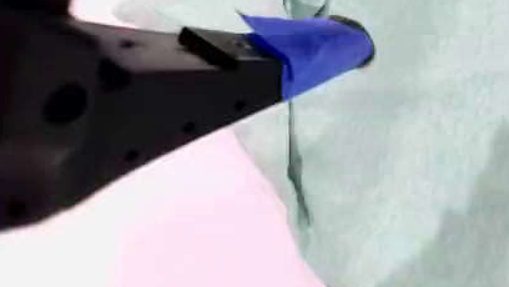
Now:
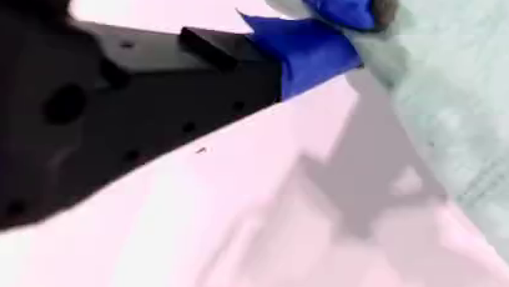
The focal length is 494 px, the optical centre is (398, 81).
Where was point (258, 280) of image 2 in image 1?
out of view
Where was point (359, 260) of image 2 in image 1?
out of view
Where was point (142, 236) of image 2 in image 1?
out of view
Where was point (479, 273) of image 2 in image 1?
out of view
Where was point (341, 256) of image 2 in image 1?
out of view
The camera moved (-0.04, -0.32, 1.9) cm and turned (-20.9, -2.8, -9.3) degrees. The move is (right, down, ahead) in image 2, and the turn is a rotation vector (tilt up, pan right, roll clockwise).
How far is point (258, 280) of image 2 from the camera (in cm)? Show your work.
Match in image 1: out of view, so can't triangulate
Depth by eye ~ 17.3 cm
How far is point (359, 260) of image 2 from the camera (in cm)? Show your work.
Match in image 1: out of view, so can't triangulate
Depth by eye ~ 14.9 cm
